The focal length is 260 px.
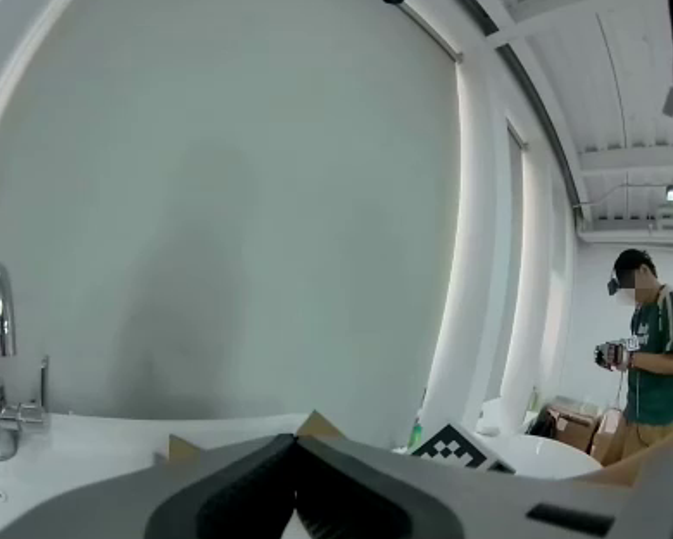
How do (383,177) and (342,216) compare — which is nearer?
(342,216)

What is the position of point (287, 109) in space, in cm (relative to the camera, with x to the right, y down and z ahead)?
(-12.7, -46.2, 70.0)

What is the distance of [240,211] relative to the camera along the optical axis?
612 mm

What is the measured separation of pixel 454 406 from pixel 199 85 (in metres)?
1.45

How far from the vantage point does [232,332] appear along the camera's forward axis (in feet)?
1.92

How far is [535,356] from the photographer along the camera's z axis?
1.70 meters

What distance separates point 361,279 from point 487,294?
634 millimetres

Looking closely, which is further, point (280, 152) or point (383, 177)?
point (383, 177)

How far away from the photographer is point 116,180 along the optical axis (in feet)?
1.44

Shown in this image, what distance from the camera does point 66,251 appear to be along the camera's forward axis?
0.37m

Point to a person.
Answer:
(642, 358)

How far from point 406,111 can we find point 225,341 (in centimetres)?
109.8

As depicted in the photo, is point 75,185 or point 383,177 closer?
point 75,185

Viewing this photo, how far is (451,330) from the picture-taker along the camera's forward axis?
3.698 ft

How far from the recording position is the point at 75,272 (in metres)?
0.38

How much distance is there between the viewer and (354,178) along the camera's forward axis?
0.84 m

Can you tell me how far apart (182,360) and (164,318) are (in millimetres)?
106

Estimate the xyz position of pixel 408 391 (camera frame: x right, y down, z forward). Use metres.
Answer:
(0.309, 0.493, 1.000)
